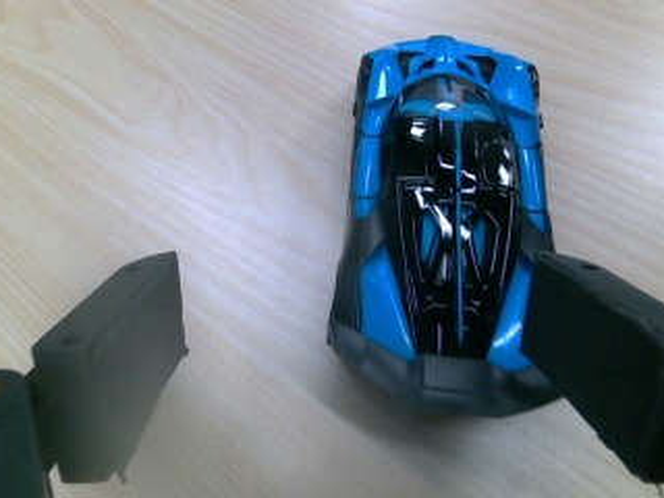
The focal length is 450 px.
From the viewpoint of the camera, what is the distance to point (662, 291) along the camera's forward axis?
15.6 centimetres

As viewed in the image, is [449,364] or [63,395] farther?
[449,364]

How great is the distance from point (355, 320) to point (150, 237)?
0.091 metres

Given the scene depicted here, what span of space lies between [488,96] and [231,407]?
0.138 metres

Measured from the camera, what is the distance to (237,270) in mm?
161

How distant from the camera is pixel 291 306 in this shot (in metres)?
0.155

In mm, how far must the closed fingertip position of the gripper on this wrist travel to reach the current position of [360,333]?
18

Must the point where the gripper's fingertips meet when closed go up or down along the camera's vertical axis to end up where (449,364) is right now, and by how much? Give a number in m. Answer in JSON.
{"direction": "down", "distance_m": 0.023}

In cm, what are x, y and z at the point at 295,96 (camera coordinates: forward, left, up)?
(19.8, 1.6, 6.7)

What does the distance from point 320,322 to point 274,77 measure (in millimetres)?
117

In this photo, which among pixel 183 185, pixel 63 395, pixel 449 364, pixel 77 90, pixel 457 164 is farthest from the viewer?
pixel 77 90

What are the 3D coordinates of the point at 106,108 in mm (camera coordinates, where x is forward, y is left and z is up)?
(198, 101, 63)

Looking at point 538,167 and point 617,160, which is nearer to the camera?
point 538,167

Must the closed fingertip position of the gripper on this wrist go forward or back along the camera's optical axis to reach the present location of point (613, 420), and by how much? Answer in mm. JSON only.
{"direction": "back", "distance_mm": 40}

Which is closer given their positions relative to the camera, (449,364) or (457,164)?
(449,364)

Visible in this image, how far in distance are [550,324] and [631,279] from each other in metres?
0.094

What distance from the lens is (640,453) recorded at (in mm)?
67

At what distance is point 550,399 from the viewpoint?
4.62 inches

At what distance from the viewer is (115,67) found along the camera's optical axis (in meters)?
0.210

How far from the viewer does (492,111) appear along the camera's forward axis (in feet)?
0.513

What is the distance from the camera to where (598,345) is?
0.076 metres

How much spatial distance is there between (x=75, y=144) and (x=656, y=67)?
0.832 ft

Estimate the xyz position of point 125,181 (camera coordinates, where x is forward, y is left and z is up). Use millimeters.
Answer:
(180, 84, 27)

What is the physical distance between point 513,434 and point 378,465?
42mm

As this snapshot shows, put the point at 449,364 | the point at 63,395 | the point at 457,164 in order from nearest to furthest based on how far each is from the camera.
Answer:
the point at 63,395 < the point at 449,364 < the point at 457,164

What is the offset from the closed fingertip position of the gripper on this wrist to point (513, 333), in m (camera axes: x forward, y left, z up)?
(0.010, -0.044, -0.016)

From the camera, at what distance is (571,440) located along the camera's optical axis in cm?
13.6
